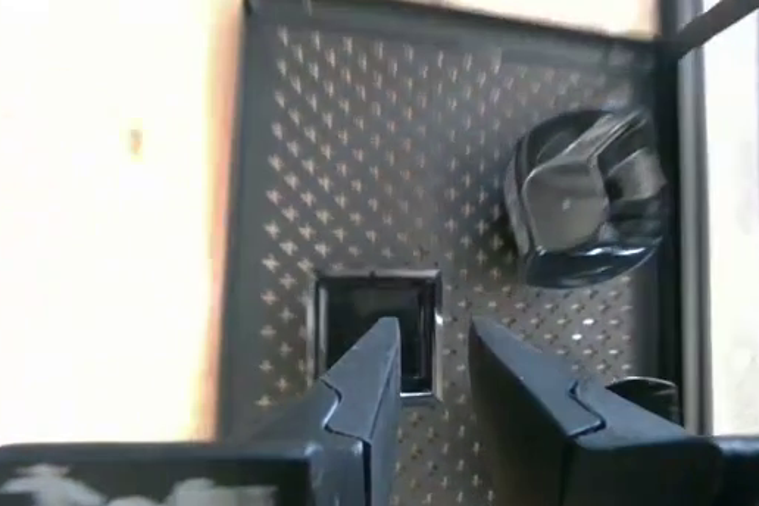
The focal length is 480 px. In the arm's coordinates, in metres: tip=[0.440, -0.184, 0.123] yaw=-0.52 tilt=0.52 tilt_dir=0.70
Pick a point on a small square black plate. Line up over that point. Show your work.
Small square black plate: at (358, 296)
Spot straight below the gripper: (370, 333)
Gap right in the image ≈ -0.007 m
Gap up in the image ≈ 0.018 m
Image right, in the arm's axes = (cos(yaw), sin(yaw)) = (cos(-0.52), sin(-0.52)) = (0.868, -0.497)
Image up, in the arm's axes = (-sin(yaw), cos(yaw)) = (0.497, 0.868)
Move = gap right × image right + gap up × image up = -0.007 × (0.868, -0.497) + 0.018 × (0.497, 0.868) = (0.003, 0.019) m
Target = tip + move = (0.440, -0.184) + (0.003, 0.019) = (0.443, -0.165) m
Distance to move = √(0.003² + 0.019²) = 0.019 m
Lined up before the move (within 0.02 m)? 0.019 < 0.02, so yes
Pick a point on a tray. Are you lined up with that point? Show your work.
Tray: at (396, 93)
Spot straight below the gripper: (370, 333)
Gap right in the image ≈ 0.012 m
Gap up in the image ≈ 0.121 m
Image right, in the arm's axes = (cos(yaw), sin(yaw)) = (cos(-0.52), sin(-0.52)) = (0.868, -0.497)
Image up, in the arm's axes = (-sin(yaw), cos(yaw)) = (0.497, 0.868)
Move = gap right × image right + gap up × image up = 0.012 × (0.868, -0.497) + 0.121 × (0.497, 0.868) = (0.071, 0.099) m
Target = tip + move = (0.440, -0.184) + (0.071, 0.099) = (0.511, -0.085) m
Distance to move = √(0.071² + 0.099²) = 0.122 m
Lined up (within 0.02 m)? 0.122 ≥ 0.02, so no
